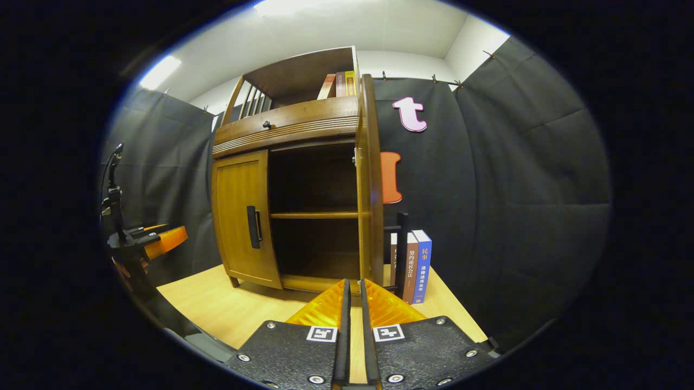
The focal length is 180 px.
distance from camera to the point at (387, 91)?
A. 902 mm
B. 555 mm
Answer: A
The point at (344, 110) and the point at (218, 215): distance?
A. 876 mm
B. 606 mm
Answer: B
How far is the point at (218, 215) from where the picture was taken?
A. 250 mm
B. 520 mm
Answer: B
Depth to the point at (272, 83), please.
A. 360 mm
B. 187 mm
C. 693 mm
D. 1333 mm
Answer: C
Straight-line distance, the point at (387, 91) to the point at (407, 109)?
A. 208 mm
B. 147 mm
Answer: A
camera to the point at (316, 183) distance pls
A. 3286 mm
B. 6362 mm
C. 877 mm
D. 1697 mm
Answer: C
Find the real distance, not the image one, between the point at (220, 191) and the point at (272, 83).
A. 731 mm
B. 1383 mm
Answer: A
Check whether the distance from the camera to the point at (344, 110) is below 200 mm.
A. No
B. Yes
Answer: A
